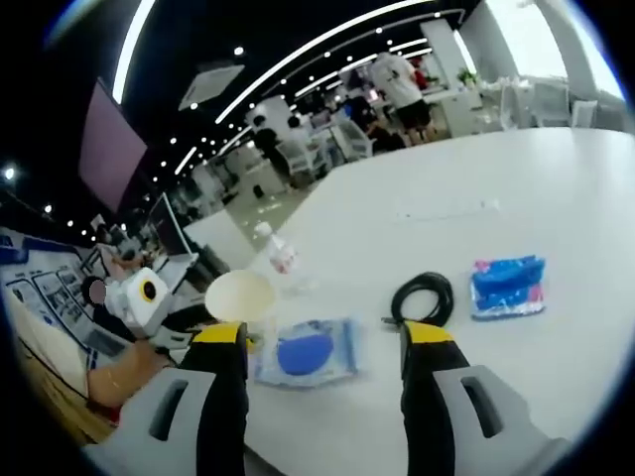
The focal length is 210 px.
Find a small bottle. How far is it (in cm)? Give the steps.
Position in the image: (283, 255)
Edge pixels: (270, 262), (296, 251)
Apparent size = √((296 - 270)² + (262 - 251)²) = 28 px
True size ≈ 6.0 cm
Distance from the camera = focal length · true size / apparent size = 210 · 6.0 / 28 = 45.0 cm
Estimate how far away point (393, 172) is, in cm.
76.3
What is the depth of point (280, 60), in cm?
304.0
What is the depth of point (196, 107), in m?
3.050
